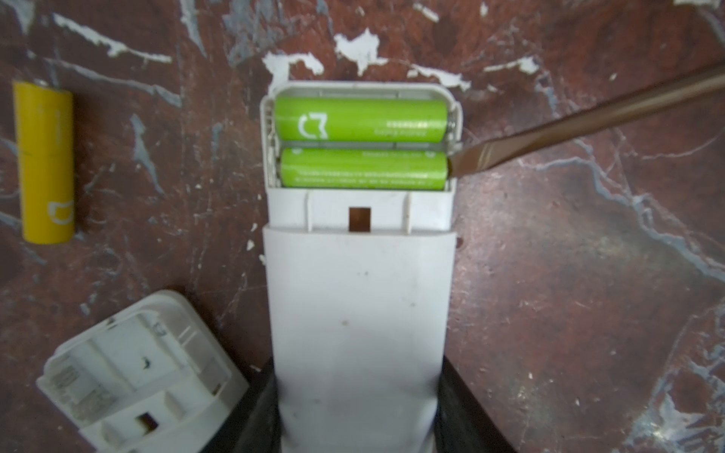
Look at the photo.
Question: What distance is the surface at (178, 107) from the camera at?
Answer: roughly 7.5 centimeters

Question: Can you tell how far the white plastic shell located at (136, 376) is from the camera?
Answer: roughly 9.2 centimeters

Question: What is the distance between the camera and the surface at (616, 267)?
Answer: roughly 8.6 centimeters

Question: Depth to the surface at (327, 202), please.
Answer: roughly 6.6 centimeters

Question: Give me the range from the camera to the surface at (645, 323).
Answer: roughly 9.1 centimeters

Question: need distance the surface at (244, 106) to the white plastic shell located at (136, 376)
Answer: roughly 9.8 centimeters

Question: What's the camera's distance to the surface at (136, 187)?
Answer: roughly 8.1 centimeters

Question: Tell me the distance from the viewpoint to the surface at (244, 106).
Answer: roughly 7.5 centimeters

